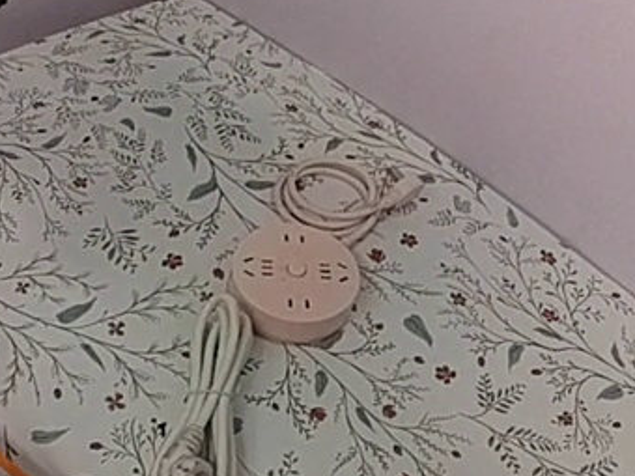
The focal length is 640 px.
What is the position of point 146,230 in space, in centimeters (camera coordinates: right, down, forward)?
(-14.5, -0.7, 52.7)

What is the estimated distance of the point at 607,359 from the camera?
1.709ft

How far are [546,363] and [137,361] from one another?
1.082 ft

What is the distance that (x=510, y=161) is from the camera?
2.056 feet

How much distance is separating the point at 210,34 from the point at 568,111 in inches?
17.76

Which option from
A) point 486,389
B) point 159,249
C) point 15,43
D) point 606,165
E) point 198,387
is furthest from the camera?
point 15,43

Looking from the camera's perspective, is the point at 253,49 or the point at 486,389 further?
the point at 253,49

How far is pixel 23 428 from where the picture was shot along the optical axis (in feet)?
1.26

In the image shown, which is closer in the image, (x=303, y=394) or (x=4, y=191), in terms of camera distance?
(x=303, y=394)

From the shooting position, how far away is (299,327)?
0.46m

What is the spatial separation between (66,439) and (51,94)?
0.40m

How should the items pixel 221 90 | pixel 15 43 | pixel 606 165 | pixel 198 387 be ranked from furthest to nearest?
1. pixel 15 43
2. pixel 221 90
3. pixel 606 165
4. pixel 198 387

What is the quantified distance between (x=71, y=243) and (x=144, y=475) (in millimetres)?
212

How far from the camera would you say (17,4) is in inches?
27.81

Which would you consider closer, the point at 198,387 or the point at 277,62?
the point at 198,387

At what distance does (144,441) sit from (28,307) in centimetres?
14.4

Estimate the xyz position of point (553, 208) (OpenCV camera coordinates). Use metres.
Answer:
(0.238, -0.031, 0.613)

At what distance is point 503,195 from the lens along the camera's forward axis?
25.60 inches

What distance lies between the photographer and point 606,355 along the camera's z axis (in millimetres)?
524

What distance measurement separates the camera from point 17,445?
37.4 cm

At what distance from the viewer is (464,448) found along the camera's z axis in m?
0.44

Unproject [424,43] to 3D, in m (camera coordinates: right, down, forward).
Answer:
(0.111, -0.201, 0.634)

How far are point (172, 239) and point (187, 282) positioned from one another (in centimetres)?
4.8
